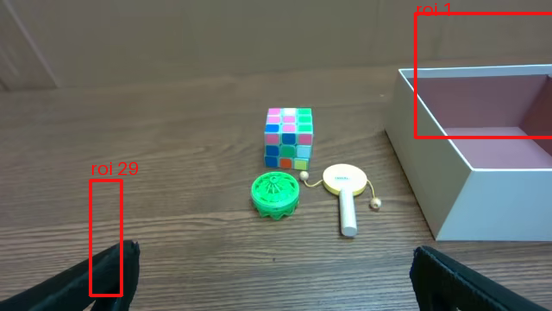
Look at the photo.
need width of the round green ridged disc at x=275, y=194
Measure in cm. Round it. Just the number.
5
